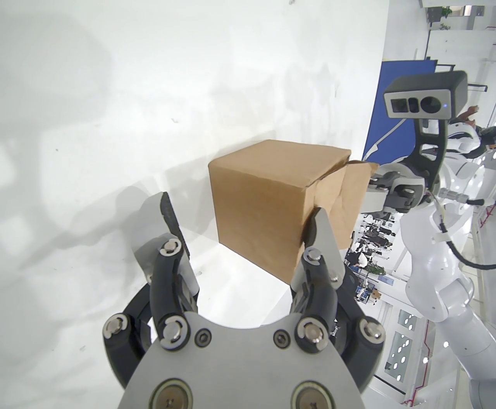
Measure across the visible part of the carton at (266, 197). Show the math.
Actual size ≈ 12.8 cm
Endpoints: (210, 177), (352, 229)
Size in pixels = √((352 - 210)² + (229 - 177)²) = 151 px
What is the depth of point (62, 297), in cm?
9.5
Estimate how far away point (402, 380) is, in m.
4.64
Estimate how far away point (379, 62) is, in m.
0.40
